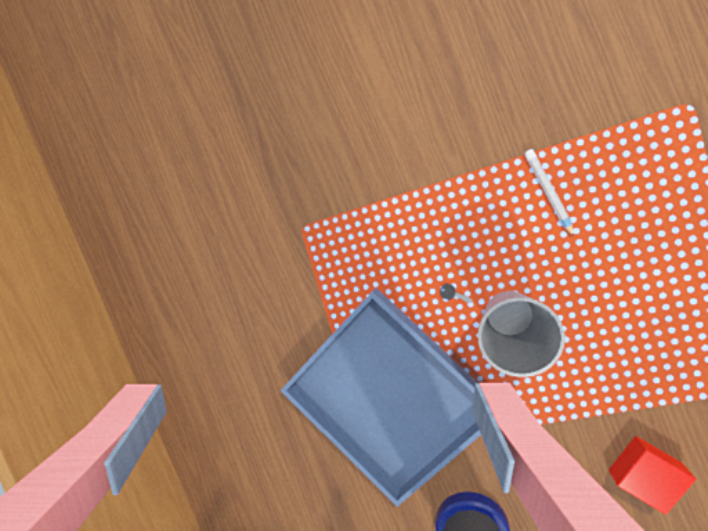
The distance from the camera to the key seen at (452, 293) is 19.8 inches.
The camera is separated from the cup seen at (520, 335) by 19.1 inches.
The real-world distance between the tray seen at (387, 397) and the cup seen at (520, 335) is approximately 7.1 inches.
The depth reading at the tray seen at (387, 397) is 21.3 inches.
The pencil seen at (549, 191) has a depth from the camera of 18.1 inches.
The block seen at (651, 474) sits 17.8 inches from the camera.
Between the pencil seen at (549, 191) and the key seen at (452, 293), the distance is 6.0 inches.
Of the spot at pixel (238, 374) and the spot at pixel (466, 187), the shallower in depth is the spot at pixel (466, 187).
